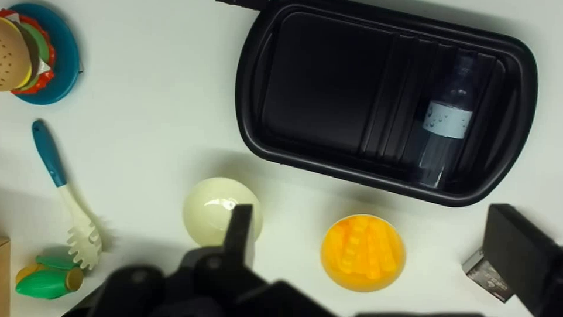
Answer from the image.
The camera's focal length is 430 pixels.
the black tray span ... 25.8 cm
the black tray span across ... 15.4 cm
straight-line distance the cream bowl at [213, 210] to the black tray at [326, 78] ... 17.6 cm
